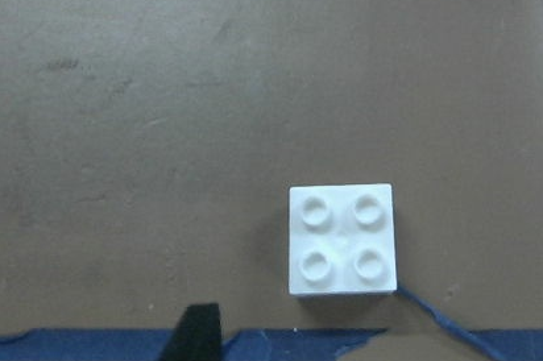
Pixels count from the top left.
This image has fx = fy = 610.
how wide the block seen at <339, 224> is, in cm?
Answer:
about 3.0 cm
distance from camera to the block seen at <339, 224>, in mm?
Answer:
about 182 mm
